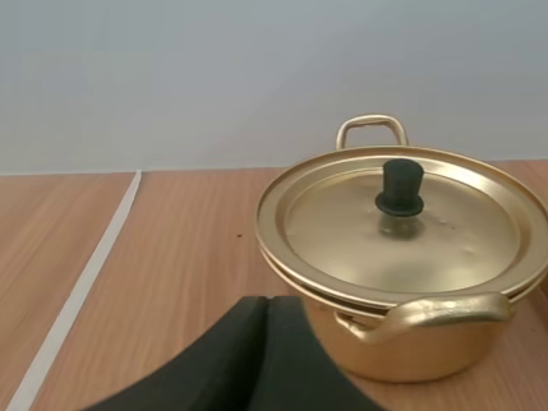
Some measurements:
**is the camera less than 10 cm away from the golden pot near (408, 272)**
No.

**What's farther from the viewpoint: the lid near (408, 222) or point (525, 170)?**
Point (525, 170).

**does point (312, 4) sit further than 30 cm away from the lens**
Yes.

**Give me the depth of point (401, 86). Round it.**
45 cm.

**is point (79, 365) closer than 20 cm to the camera**
No.

**Measure how far point (286, 111) and the golden pot near (408, 272) are from each other. Round it.**
27 cm.

**Can you tell how far point (106, 14) is from the camera? Round it.**
43 cm.

**How far into the scene is point (286, 111), counting from the camera? Round it.**
47 cm.

